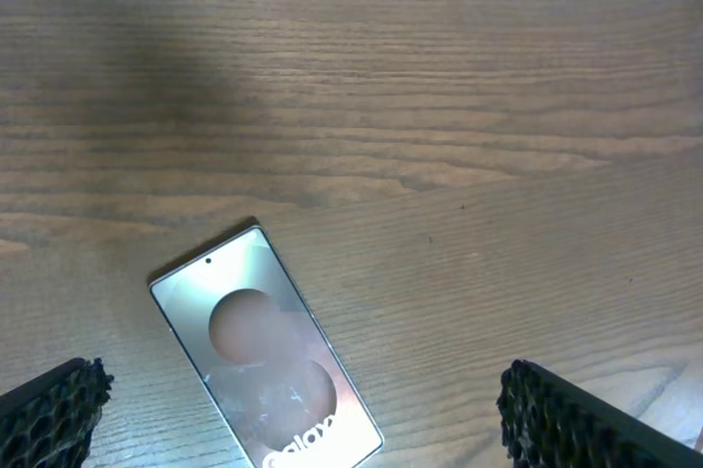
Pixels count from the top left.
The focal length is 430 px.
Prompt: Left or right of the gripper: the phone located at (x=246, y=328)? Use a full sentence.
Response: Relative to my fingers, the phone located at (x=246, y=328) is on my left.

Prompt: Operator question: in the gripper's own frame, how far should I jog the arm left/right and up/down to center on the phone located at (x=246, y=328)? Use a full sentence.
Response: To line the gripper up with the phone located at (x=246, y=328) in its own frame, it should move 34 millimeters left and 91 millimeters down.

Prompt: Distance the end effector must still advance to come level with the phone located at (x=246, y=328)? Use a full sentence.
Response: Projected onto the approach axis, the distance from the fingertips to the phone located at (x=246, y=328) comes to 135 millimeters.

